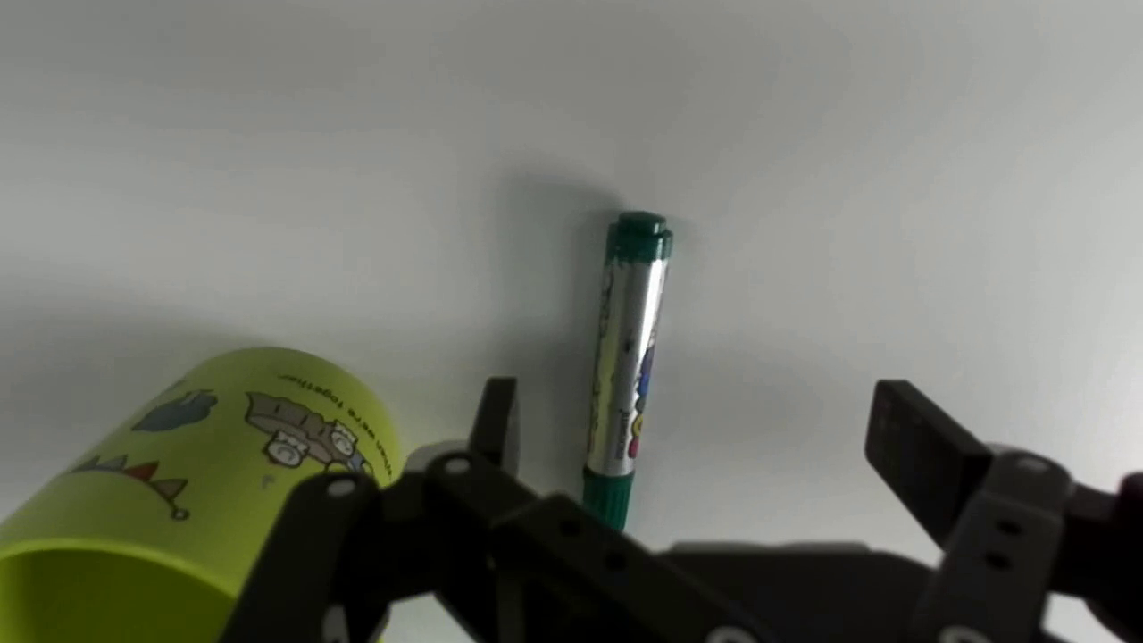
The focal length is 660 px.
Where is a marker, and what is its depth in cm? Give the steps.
Position in the image: (627, 357)
Edge pixels: (593, 365), (650, 373)
Apparent size = sqrt((650 - 593)^2 + (373 - 365)^2) = 58 px
True size ≈ 1.8 cm
Distance = focal length * true size / apparent size = 660 * 1.8 / 58 = 20.5 cm
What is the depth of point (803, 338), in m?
0.223
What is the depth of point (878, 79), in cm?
19.4
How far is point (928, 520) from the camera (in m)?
0.134
